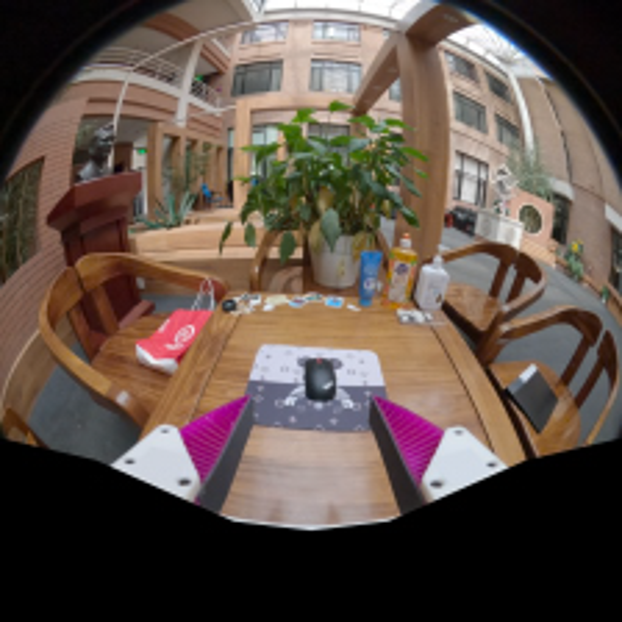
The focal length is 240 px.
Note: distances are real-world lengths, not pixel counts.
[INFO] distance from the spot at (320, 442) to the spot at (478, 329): 941 millimeters.
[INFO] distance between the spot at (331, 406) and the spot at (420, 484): 343 millimeters.
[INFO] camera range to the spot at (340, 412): 381 millimeters.
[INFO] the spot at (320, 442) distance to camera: 331 millimeters.
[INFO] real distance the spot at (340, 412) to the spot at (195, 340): 368 millimeters.
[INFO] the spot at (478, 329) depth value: 900 millimeters.
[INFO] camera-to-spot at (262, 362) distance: 482 millimeters.
